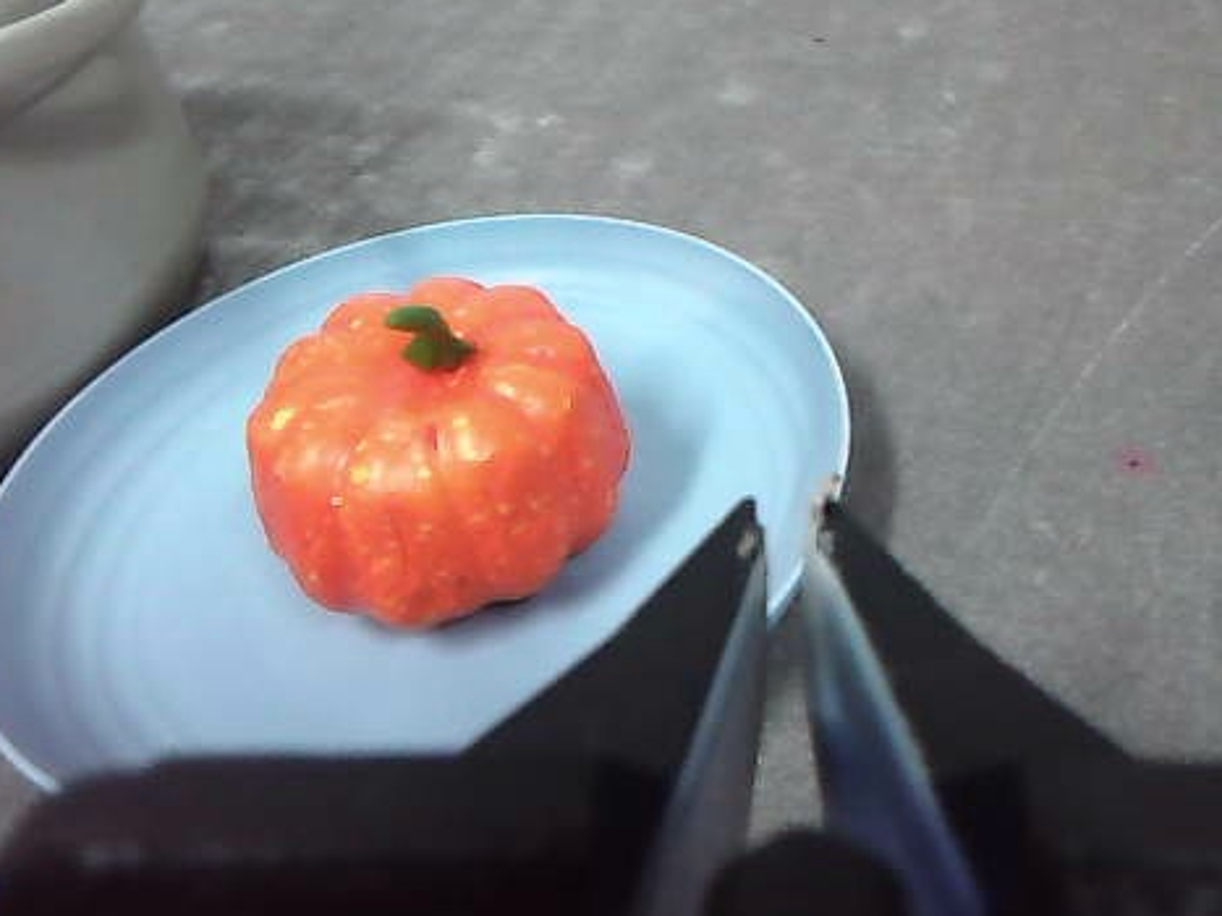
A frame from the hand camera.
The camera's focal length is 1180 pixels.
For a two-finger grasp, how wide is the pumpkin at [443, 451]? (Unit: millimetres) It's about 77 millimetres across.
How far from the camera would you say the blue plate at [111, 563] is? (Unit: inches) 11.0 inches.
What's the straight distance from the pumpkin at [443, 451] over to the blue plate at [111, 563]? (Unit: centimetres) It's about 10.7 centimetres.
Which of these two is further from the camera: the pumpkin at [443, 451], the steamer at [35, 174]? The steamer lies farther out.
